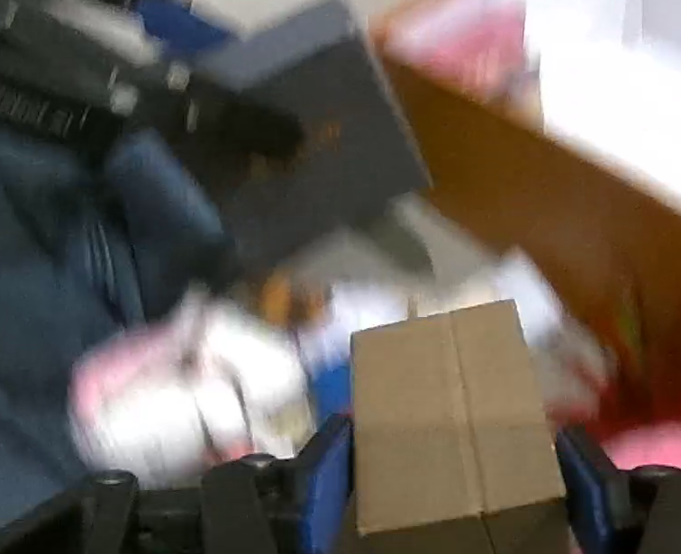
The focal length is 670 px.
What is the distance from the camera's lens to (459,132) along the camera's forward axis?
285mm

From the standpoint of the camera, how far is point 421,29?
33.1 cm

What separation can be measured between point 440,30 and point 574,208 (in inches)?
5.62

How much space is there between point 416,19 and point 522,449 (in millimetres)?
274

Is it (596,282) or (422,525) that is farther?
(596,282)

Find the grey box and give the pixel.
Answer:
(309, 129)

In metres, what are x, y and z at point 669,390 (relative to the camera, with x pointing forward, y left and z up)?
(0.234, -0.126, -0.045)

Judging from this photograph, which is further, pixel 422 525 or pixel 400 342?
pixel 400 342

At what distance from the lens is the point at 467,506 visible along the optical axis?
102 millimetres

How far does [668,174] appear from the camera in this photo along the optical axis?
1.106 feet

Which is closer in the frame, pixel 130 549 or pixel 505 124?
pixel 130 549

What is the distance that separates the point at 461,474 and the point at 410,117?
239mm

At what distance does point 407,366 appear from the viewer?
5.09 inches

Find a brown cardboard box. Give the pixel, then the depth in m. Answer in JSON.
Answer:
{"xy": [453, 417], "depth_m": 0.116}

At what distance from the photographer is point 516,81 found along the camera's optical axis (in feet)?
1.03

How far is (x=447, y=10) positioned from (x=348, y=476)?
28.6 centimetres

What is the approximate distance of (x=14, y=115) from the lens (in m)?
0.17

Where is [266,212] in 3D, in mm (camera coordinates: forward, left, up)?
(258, 29, 25)

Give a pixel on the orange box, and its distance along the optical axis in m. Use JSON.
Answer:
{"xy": [651, 246], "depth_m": 0.210}

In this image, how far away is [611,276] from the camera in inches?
9.64
